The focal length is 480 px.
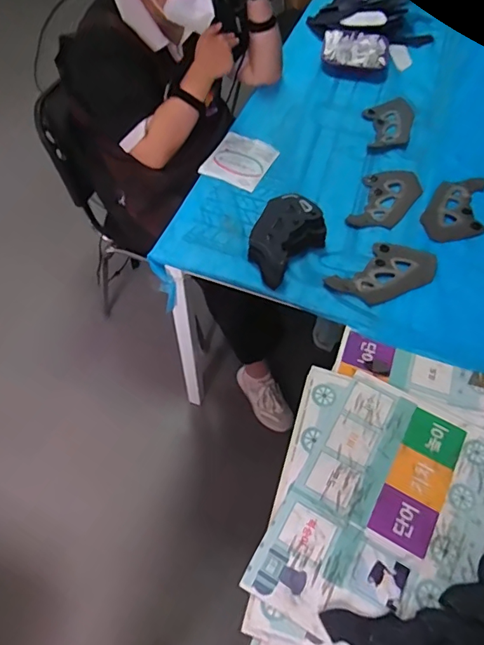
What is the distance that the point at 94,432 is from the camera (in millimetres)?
2117

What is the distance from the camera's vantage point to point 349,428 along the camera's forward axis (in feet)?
2.482

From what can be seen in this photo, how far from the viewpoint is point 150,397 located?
2.186 metres

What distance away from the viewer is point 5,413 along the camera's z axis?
190.6 cm

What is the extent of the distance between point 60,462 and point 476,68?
2039 millimetres

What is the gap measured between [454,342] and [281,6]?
2.006 metres

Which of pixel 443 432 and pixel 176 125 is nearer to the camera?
pixel 443 432

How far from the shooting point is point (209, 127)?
4.154 feet

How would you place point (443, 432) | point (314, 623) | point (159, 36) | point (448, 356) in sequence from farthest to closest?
1. point (159, 36)
2. point (448, 356)
3. point (443, 432)
4. point (314, 623)

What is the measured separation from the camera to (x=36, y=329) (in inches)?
75.41

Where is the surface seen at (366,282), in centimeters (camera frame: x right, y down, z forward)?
(23.7, -7.7, 91.3)

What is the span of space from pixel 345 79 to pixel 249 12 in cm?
31.4

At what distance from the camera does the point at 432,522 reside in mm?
687

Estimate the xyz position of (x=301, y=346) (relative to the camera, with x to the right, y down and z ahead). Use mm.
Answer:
(200, 80, 1616)

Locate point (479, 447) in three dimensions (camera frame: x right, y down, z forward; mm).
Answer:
(367, 194, 744)

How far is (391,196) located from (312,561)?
0.759m

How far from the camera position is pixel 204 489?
1.468 meters

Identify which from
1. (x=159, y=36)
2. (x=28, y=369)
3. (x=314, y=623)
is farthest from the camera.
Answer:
(x=28, y=369)

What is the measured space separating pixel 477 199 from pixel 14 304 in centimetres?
160.3

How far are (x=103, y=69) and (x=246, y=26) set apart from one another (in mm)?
363

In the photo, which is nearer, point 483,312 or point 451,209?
point 483,312

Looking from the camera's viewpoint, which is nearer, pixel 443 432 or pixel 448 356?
pixel 443 432

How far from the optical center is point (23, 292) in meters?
1.839
